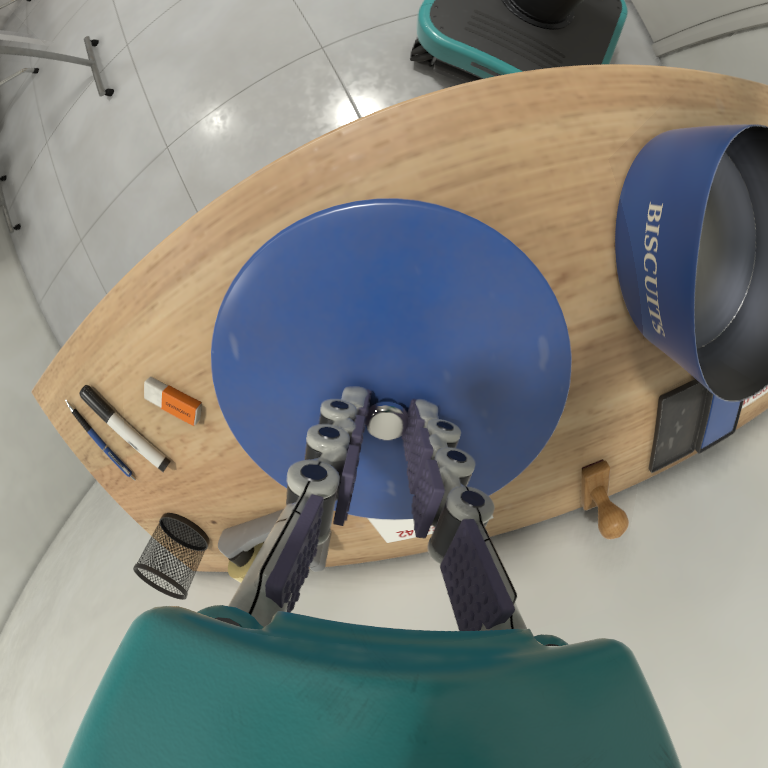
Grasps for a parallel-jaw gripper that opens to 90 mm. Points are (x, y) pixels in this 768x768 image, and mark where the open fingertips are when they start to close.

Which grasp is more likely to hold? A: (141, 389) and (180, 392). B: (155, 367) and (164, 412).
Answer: B

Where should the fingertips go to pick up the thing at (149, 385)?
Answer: [[163, 414], [191, 381]]

